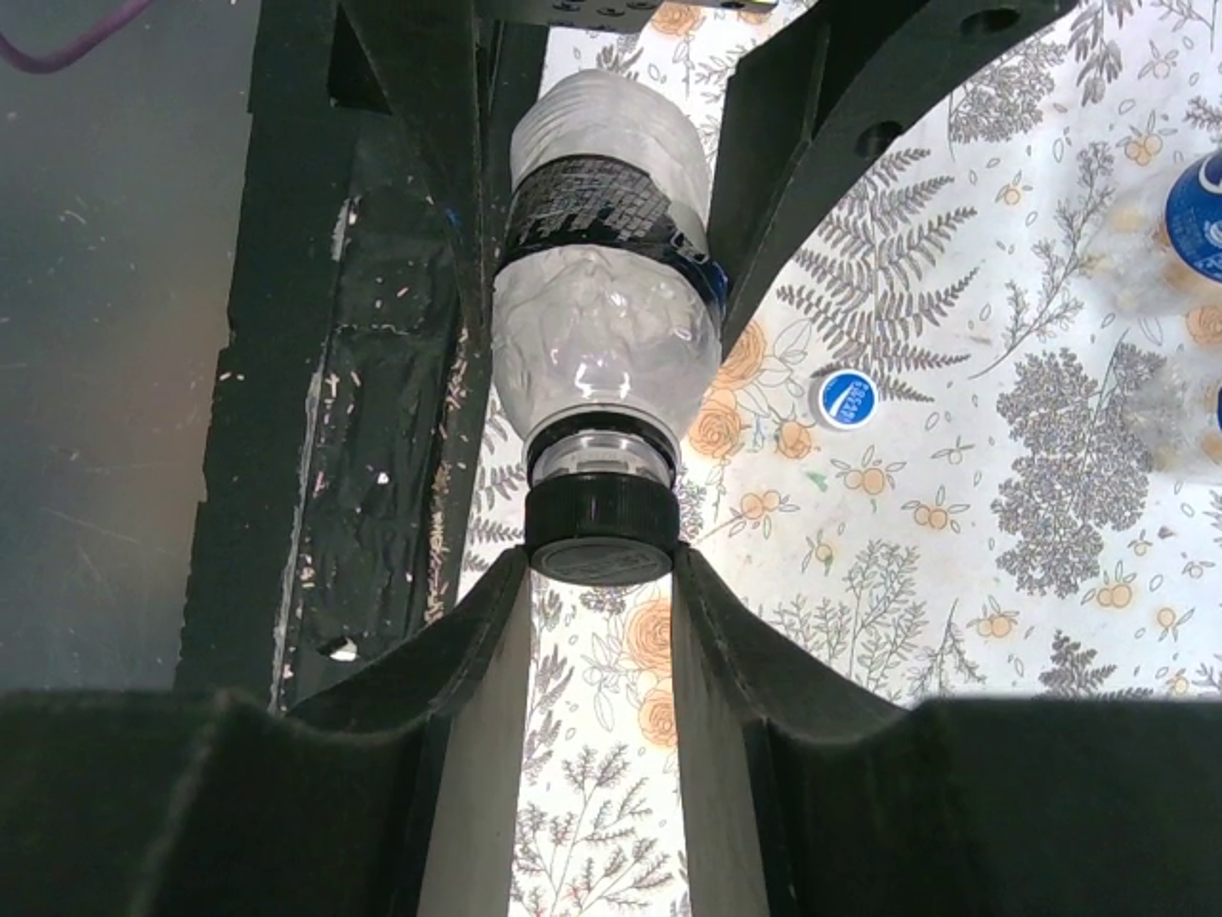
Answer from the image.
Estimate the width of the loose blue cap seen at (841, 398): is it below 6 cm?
yes

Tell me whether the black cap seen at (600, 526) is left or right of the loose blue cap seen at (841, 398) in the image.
left

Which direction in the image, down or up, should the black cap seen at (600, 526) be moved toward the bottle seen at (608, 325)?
up

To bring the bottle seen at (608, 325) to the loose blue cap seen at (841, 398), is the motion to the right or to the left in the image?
right

